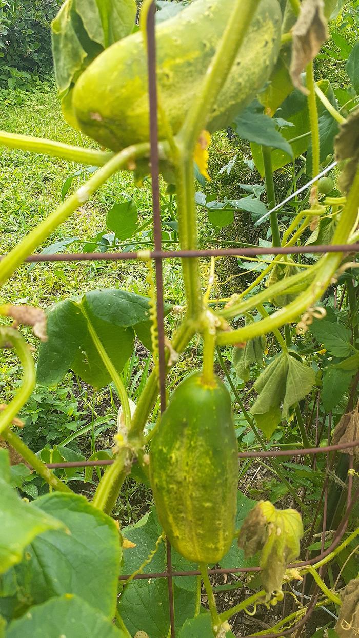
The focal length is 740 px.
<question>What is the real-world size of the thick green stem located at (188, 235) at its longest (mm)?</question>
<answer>about 105 mm</answer>
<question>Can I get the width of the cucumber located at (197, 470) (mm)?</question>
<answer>about 59 mm</answer>
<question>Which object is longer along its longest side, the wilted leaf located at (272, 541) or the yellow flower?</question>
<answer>the wilted leaf</answer>
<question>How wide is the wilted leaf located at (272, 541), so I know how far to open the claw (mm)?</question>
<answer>about 46 mm</answer>
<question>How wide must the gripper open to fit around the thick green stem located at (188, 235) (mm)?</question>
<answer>about 11 mm</answer>
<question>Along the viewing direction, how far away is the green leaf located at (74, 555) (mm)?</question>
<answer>about 474 mm</answer>
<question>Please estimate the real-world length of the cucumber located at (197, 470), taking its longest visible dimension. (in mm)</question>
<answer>about 128 mm</answer>
